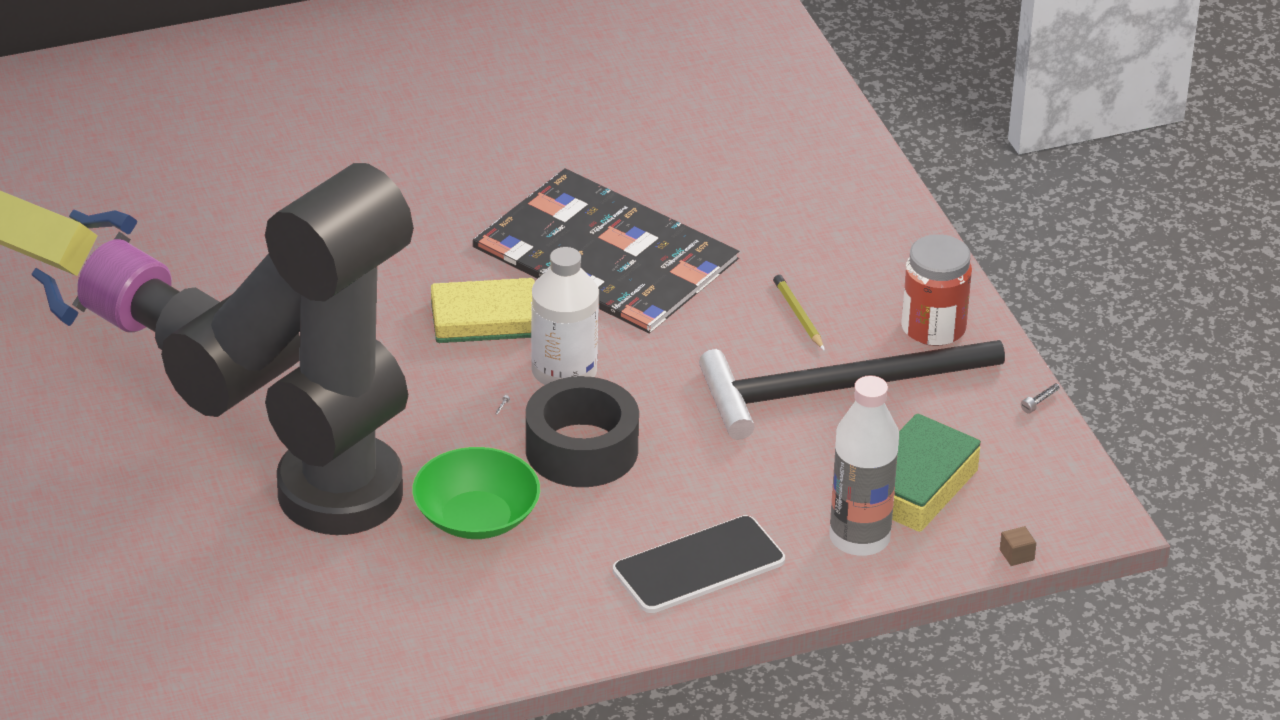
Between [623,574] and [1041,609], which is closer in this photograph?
[623,574]

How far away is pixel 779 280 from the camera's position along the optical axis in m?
4.094

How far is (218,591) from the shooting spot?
12.246 ft

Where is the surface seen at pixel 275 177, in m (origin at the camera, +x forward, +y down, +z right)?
(4.228, -0.194, -0.388)

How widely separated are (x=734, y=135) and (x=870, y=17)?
1.626 meters

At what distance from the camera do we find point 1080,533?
3.820 meters

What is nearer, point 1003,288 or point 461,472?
point 461,472

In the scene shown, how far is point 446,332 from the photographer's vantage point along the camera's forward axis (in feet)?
13.160

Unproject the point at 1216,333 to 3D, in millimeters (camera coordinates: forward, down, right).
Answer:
(5336, -36, 775)

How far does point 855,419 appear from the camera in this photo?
12.150ft

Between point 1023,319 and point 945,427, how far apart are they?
1.494 metres

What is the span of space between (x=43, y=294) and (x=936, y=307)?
0.912 m

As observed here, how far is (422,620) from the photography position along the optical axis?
12.165 ft

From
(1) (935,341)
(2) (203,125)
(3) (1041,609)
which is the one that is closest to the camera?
(1) (935,341)

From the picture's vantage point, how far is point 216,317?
12.447ft

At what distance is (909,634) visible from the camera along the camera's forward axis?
4.874 metres

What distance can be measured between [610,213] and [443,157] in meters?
0.209
